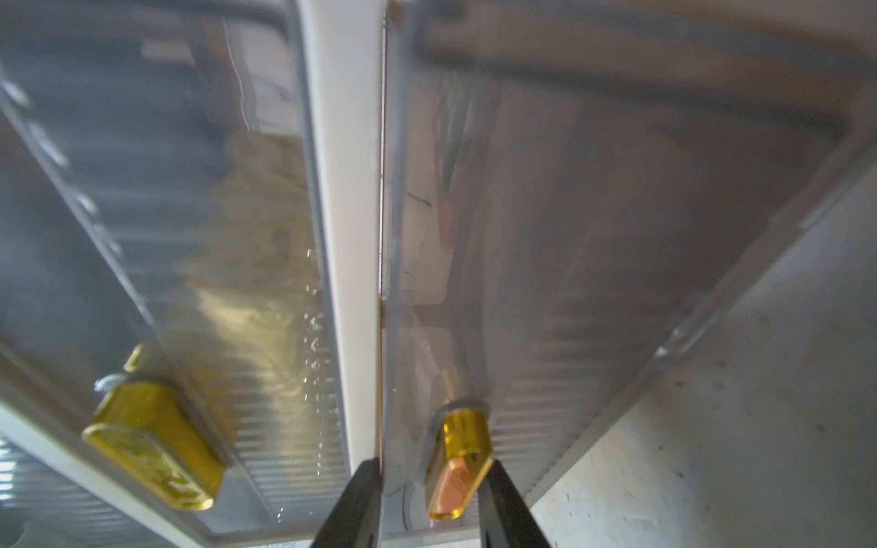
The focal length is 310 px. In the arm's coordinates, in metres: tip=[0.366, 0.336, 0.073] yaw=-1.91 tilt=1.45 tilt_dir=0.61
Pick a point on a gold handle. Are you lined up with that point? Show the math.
Gold handle: at (463, 455)
Going straight down, the gripper lands at: (434, 463)
Error right in the picture ~ 0.013 m
Error up in the picture ~ 0.006 m
Picture right, in the arm's axes = (cos(yaw), sin(yaw)) = (cos(-1.91), sin(-1.91)) = (-0.333, -0.943)
Picture up, in the arm's axes = (-sin(yaw), cos(yaw)) = (0.943, -0.333)
Move = error right * picture right + error up * picture up = 0.013 * (-0.333, -0.943) + 0.006 * (0.943, -0.333) = (0.001, -0.014) m
Target = tip + move = (0.366, 0.336) + (0.001, -0.014) = (0.367, 0.322) m
Distance to move = sqrt(0.001**2 + (-0.014)**2) = 0.014 m
Lined up (within 0.02 m)? 0.014 < 0.02, so yes
